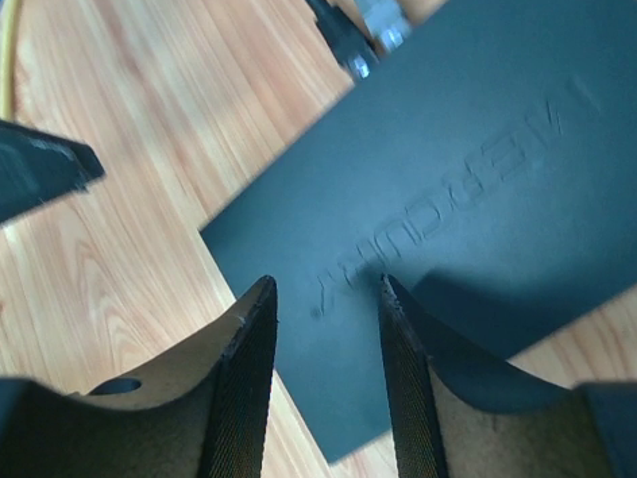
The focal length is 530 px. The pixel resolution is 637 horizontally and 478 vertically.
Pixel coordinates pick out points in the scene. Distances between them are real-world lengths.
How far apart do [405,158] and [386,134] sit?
10 mm

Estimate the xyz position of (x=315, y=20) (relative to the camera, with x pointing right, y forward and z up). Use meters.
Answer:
(-0.001, 0.186, 0.079)

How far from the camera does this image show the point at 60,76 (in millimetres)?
281

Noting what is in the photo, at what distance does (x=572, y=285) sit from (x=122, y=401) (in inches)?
4.71

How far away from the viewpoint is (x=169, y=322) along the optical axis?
0.25 meters

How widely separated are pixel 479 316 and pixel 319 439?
0.07 metres

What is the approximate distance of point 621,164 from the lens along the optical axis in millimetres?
134

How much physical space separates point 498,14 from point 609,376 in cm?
11.4

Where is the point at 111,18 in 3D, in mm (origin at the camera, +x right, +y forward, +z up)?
(-105, 261, 112)

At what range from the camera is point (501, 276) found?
15.0cm

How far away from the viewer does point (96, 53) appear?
267 mm

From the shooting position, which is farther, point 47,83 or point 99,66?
point 47,83

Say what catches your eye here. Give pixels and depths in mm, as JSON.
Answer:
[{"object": "plugs", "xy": [378, 19], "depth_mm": 173}]

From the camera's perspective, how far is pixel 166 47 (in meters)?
0.24

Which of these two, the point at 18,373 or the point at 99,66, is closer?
the point at 99,66

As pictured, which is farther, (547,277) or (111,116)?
(111,116)

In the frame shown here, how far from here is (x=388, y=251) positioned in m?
0.17

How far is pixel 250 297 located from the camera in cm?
12.5
